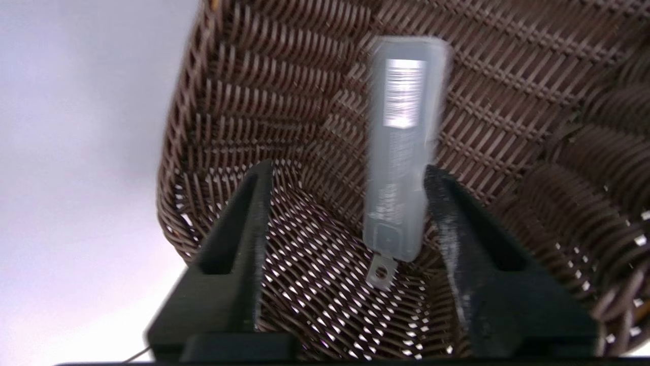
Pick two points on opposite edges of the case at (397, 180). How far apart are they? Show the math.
Real size ≈ 14.8 cm
Opposite edges: (386, 289), (413, 37)
Apparent size = sqrt((413 - 386)^2 + (289 - 37)^2) = 253 px
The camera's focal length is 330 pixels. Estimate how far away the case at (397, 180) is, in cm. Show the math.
Depth = focal length * real size / apparent size = 330 * 14.8 / 253 = 19.3 cm
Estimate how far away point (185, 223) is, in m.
0.20
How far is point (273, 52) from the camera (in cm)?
17.7
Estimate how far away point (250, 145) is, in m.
0.21
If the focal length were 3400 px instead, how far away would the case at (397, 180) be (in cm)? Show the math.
Depth = focal length * real size / apparent size = 3400 * 14.8 / 253 = 198.9 cm
